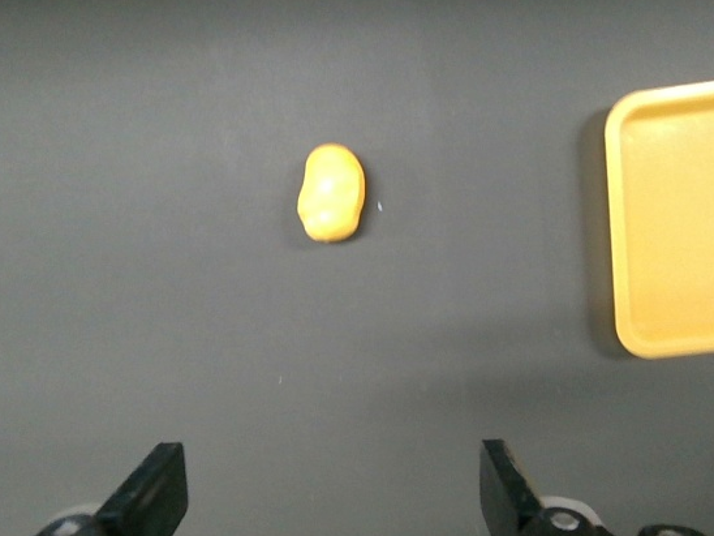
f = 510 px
(1) What is the distance between the camera and the tray at (x=695, y=213)?
Solution: Roughly 0.510 meters
(2) Guess how far the spot at (x=285, y=164) is from the lens.
Solution: Roughly 0.535 meters
(3) Would you say the spot at (x=300, y=403) is behind the potato at (x=332, y=193), depth-wise, from the camera's view? True or false?
Solution: True
(4) distance from camera to the spot at (x=14, y=163)?
Solution: Roughly 0.550 meters
(5) Depth reading at the spot at (x=14, y=449)?
Solution: Roughly 0.590 meters
(6) So how far is the potato at (x=332, y=193) from the tray at (x=695, y=213)?
Solution: Roughly 0.371 meters
(7) Tell me the distance from the camera to the spot at (x=566, y=454).
Solution: Roughly 0.552 meters
(8) depth from camera for the spot at (x=563, y=123)
Solution: Roughly 0.512 meters
